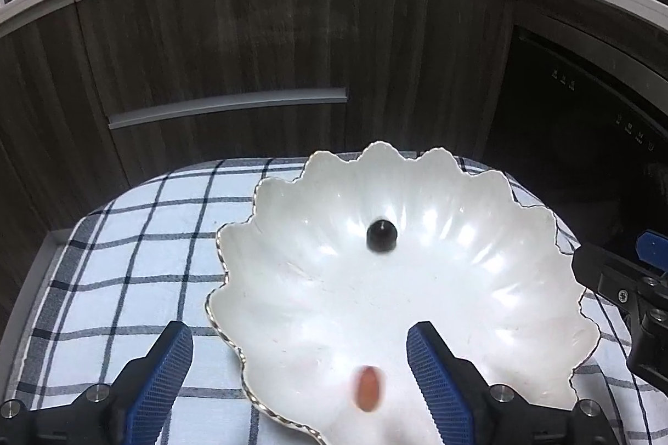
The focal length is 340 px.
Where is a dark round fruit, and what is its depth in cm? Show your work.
Position in the image: (380, 236)
Endpoints: (381, 219), (381, 253)
Size in the image = 253 - 219 = 34 px
Physical size: about 3.0 cm
Depth = focal length * physical size / size in the image = 340 * 3.0 / 34 = 30.0 cm
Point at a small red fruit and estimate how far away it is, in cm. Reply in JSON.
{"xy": [367, 388], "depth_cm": 20.9}
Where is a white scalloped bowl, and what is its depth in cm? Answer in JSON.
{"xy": [496, 259], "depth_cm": 26.6}
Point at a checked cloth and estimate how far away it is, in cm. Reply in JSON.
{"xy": [128, 281], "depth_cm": 28.2}
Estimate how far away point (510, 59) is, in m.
0.602
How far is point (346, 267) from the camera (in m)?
0.287
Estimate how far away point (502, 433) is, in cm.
5.6
